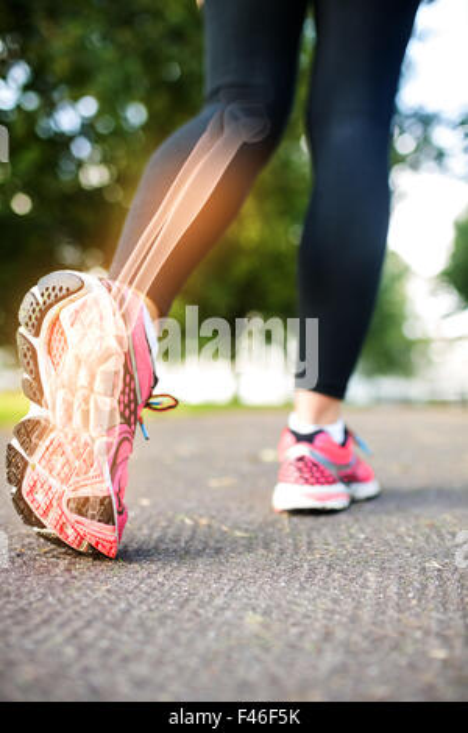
Operator: Could you estimate how far the pink and white sneaker seen at <78, 409> is from the camera?
Robot: About 92.8cm.
Operator: How far off is the shoe outsole seen at <41, 424> from whoever took this picture?
Robot: About 94.2cm.
